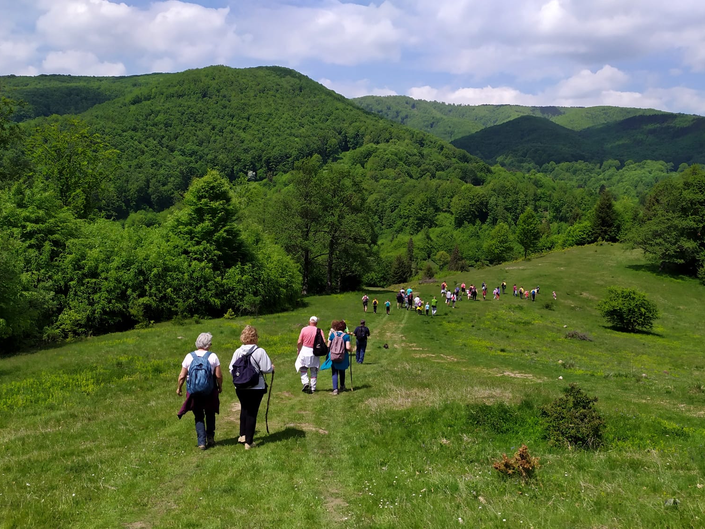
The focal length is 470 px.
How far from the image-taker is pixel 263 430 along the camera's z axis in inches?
468

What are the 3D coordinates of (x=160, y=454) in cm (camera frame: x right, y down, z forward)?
(-396, 394, 1007)

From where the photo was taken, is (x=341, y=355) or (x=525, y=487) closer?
(x=525, y=487)

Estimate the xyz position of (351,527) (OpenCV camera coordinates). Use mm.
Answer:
(-7, 3716, 6713)

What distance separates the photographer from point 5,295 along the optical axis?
2982cm

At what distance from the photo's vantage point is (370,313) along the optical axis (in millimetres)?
46667

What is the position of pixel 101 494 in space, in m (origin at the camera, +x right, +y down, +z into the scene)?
(-4.05, 3.73, 7.94)

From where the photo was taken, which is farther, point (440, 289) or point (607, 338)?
point (440, 289)

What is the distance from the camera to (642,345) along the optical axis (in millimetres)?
40263

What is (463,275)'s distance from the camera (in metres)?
78.8

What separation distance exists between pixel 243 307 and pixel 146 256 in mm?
9461

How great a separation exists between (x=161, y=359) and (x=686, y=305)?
6689 centimetres

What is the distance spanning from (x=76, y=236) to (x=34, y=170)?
24.2 m

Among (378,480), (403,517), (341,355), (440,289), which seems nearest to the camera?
(403,517)

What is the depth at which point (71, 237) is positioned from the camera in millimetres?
42925

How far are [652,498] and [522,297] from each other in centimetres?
5551

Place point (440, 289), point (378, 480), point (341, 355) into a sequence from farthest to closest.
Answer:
point (440, 289) → point (341, 355) → point (378, 480)

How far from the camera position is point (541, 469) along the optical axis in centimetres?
886

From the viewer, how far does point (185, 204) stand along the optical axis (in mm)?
50582

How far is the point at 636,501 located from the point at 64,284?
42.6 metres

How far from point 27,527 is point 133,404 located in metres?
9.30

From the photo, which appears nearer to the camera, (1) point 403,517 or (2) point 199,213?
(1) point 403,517

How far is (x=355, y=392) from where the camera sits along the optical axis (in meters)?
16.1
